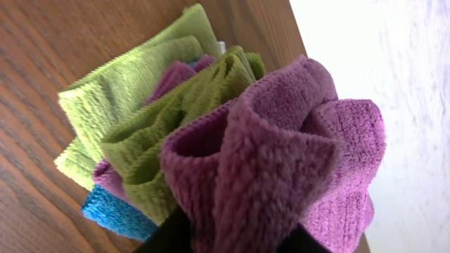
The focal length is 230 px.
- Is the soft lilac terry cloth located at [180, 71] left or right of the robot hand?
- Left
- So is the green cloth located at [131, 141] left of the fingers, or right of them?
- Left
- How far is the green cloth located at [131, 141] beyond where the jaws currently end, along the gripper axis?
- 3.2 centimetres
